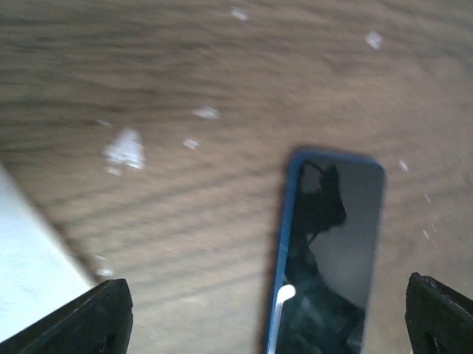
Check whether the end effector's approach axis comes within 1 inch of the blue-edged phone at [334, 188]. Yes or no?
no
How far in the gripper's pointing direction does the blue-edged phone at [334, 188] lie beyond the fingertips?
about 4.1 inches
